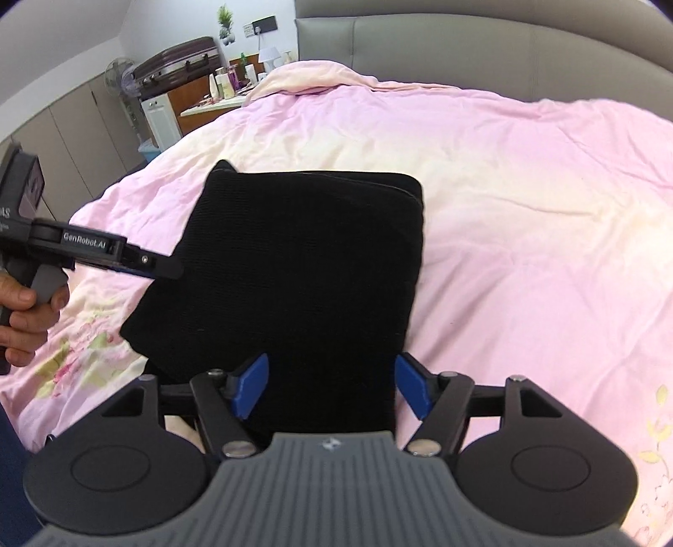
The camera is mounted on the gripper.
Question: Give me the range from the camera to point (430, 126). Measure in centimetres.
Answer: 52.7cm

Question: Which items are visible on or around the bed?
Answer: Black fabric item, pastel bedding, headboard, suitcase, gripper, hand-held device

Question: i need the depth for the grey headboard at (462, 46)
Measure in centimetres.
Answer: 71.7cm

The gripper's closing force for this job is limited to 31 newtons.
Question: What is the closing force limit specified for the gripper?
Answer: The closing force is limited to 31 newtons.

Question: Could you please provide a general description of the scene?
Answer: A dark gripper with blue pads is positioned before a black fabric item lying on a bed with pastel bedding. A hand holding a black device is visible at the left edge. A headboard and a cluttered surface with a suitcase nearby appear in the background.

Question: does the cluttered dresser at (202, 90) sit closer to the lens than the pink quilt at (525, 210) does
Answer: Nope

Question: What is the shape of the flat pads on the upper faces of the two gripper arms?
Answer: Rounded, roughly oval

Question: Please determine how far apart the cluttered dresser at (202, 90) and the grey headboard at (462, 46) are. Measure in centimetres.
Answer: 151.6cm

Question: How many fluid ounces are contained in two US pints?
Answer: Two US pints contain 32 US fluid ounces.

